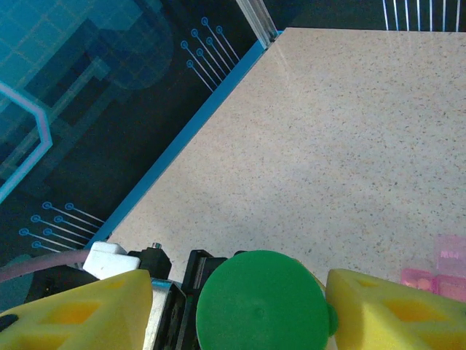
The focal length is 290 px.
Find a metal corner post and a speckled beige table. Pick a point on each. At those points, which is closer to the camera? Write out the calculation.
Metal corner post: at (258, 17), depth ≈ 70.3 cm
Speckled beige table: at (328, 146), depth ≈ 45.4 cm
Depths: 45.4 < 70.3
Answer: speckled beige table
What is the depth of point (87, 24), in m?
0.524
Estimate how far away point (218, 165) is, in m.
0.571
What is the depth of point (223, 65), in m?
0.729
